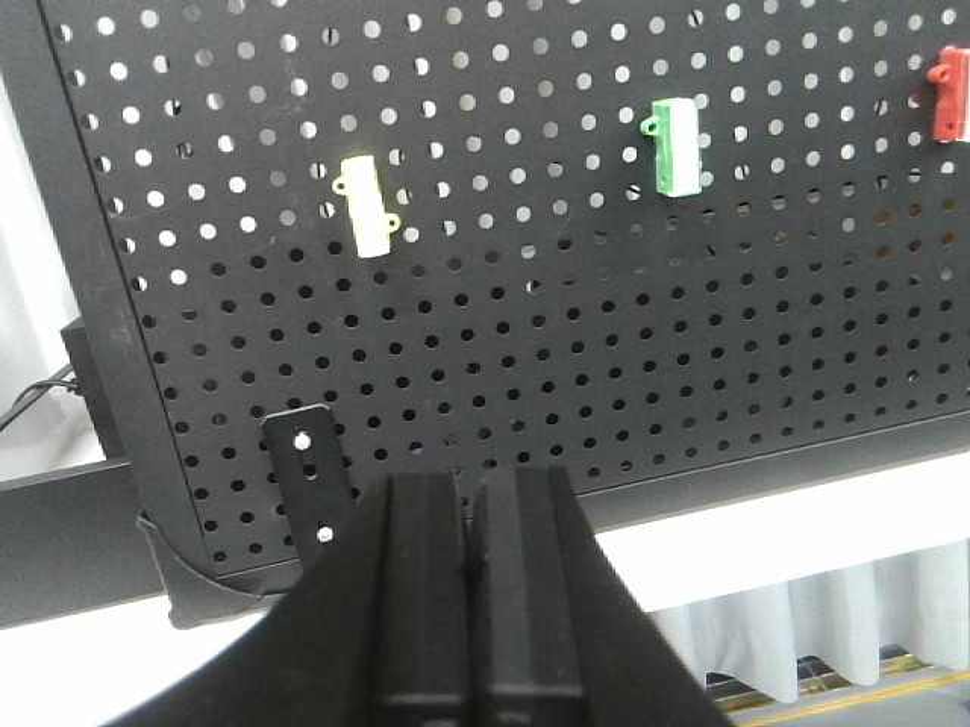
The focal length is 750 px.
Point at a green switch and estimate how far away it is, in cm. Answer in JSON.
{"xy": [679, 147], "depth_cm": 30.0}
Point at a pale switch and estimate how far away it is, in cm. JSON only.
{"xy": [366, 205], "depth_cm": 30.0}
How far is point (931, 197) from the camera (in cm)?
34.3
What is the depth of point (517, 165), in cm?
31.6
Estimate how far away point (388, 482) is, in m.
0.105
